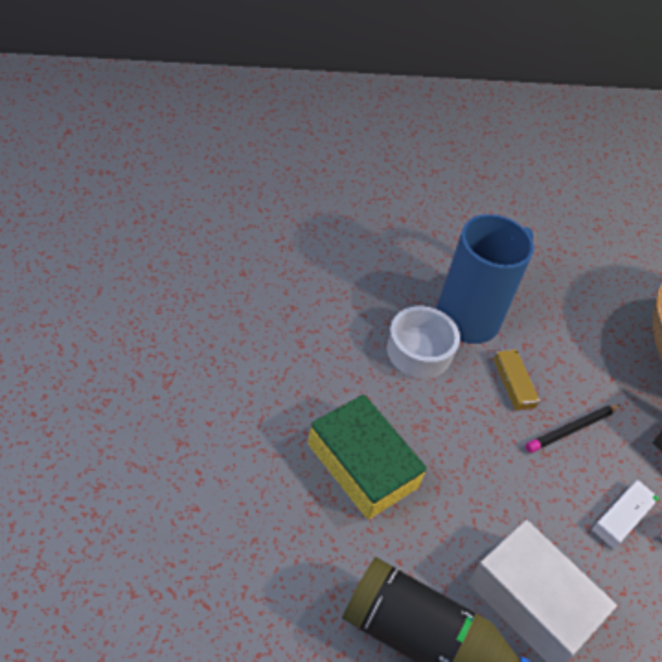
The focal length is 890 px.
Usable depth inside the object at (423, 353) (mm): 24
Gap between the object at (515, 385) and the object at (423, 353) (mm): 40
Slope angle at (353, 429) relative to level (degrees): 0
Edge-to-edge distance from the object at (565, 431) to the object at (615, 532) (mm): 67
